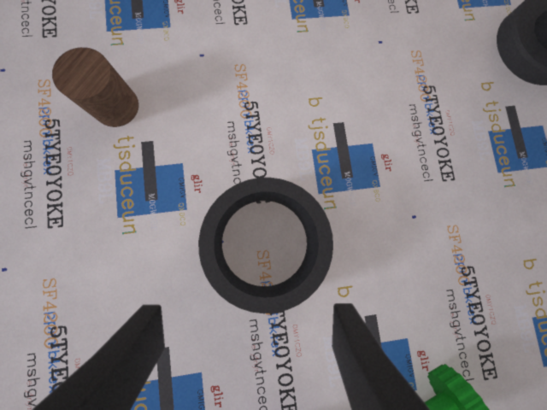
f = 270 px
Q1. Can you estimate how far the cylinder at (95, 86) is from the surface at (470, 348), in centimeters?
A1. 37.9

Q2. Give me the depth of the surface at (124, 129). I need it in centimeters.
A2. 24.9

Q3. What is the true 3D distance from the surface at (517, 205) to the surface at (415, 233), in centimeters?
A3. 10.8

